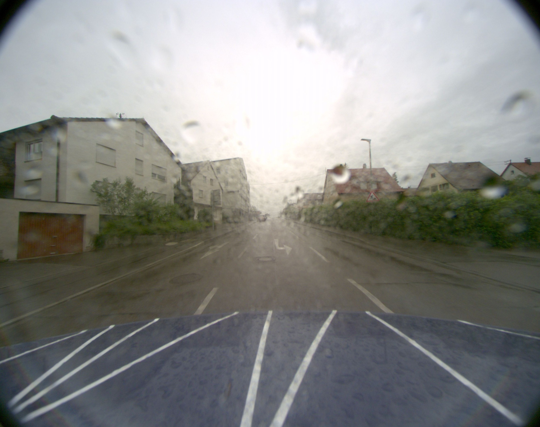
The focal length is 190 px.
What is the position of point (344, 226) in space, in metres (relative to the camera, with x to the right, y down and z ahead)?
(6.28, 0.95, 16.29)

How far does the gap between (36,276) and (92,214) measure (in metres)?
6.78

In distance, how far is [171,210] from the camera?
1733 cm

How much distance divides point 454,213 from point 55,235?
19.7 meters

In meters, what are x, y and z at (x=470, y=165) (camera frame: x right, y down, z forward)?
(36.72, -9.27, 34.82)

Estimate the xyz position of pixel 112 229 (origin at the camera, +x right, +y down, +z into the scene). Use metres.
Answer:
(-10.00, 0.86, 11.93)

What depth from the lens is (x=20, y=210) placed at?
852 centimetres

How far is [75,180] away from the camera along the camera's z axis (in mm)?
12455

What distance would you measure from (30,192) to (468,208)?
26271mm

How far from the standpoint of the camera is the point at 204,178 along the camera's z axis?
112ft

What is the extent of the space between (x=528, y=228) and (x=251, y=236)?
15.0 m

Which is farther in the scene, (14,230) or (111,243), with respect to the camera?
(111,243)

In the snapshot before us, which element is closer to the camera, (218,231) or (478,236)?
(478,236)

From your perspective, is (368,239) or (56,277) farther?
(368,239)

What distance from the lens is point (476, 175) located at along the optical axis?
3270 cm

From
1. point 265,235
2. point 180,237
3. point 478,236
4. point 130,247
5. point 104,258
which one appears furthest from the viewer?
point 265,235

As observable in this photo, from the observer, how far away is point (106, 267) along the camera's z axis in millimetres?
6692

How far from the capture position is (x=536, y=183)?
21.4m

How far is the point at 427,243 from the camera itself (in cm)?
955

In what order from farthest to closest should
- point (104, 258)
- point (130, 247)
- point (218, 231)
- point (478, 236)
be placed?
point (218, 231) > point (130, 247) > point (478, 236) > point (104, 258)

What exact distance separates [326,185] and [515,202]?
2857 cm

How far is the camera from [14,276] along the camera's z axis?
5748 mm

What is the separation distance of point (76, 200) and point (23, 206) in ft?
13.7
